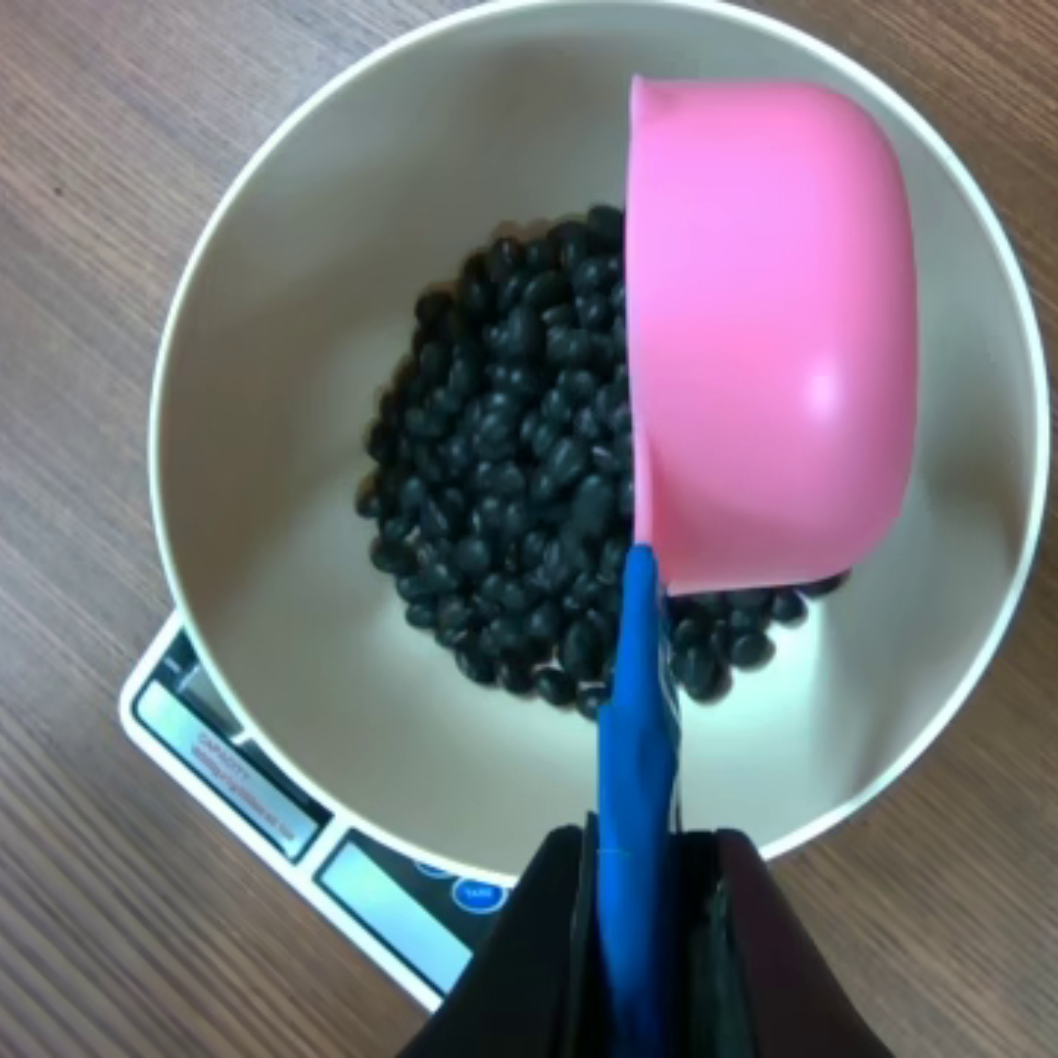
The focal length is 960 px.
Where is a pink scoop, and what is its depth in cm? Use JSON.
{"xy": [771, 283], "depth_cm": 11.9}
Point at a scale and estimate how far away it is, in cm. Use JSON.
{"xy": [412, 912], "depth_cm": 26.0}
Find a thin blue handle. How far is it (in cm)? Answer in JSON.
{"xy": [636, 968], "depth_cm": 7.1}
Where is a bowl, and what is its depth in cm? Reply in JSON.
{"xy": [459, 136], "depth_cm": 20.7}
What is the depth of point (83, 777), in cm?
29.2
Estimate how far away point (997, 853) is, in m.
0.262
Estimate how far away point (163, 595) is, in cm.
29.1
